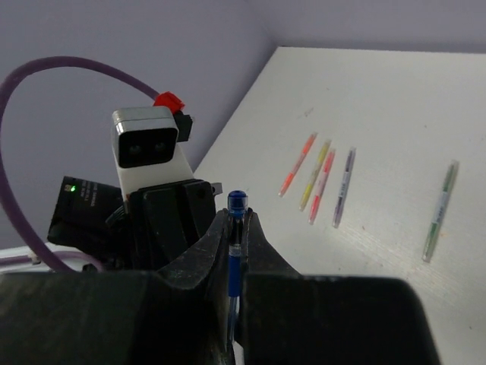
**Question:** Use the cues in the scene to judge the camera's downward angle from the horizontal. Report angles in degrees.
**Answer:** About 42 degrees

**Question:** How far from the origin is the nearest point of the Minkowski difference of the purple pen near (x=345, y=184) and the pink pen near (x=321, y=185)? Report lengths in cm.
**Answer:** About 3 centimeters

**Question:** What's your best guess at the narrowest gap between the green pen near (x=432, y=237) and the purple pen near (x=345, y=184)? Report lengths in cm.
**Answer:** About 13 centimeters

